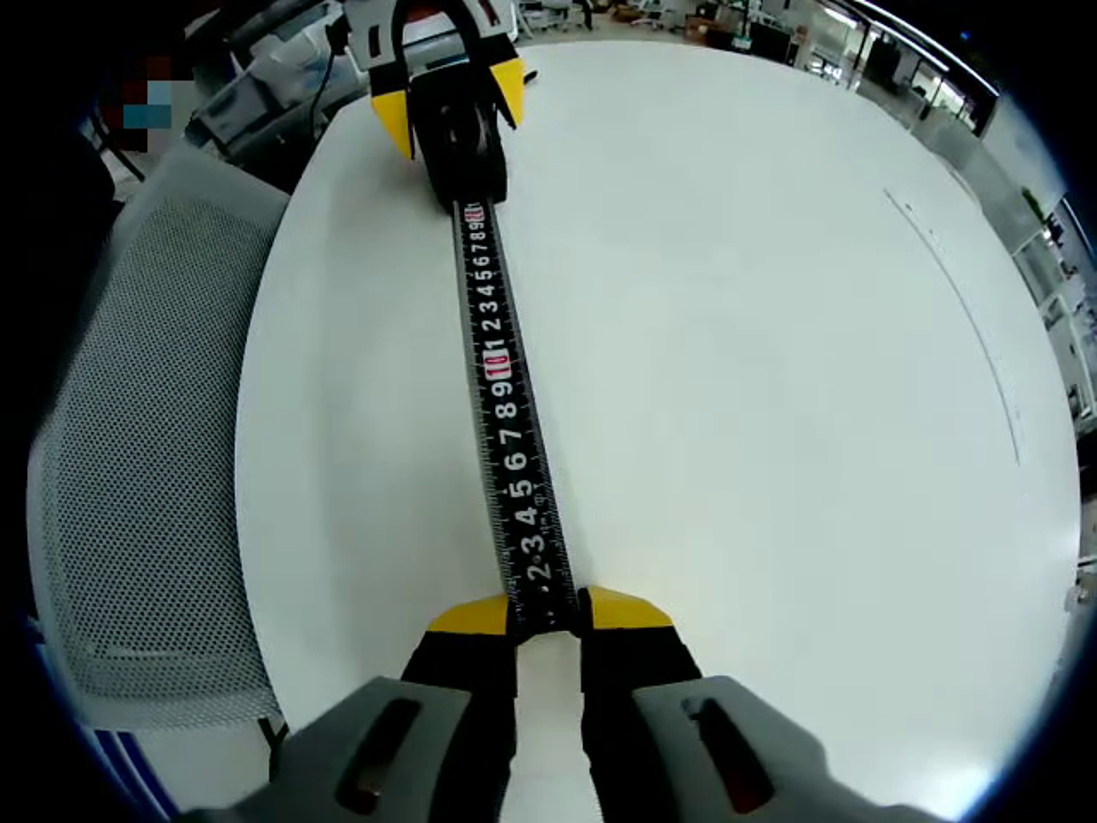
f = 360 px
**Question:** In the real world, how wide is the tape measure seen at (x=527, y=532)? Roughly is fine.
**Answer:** Approximately 1in

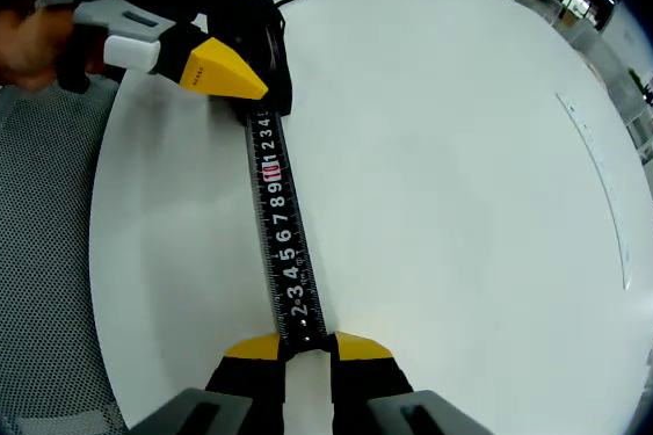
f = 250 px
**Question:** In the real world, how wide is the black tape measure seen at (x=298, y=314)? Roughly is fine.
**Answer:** Approximately 1in

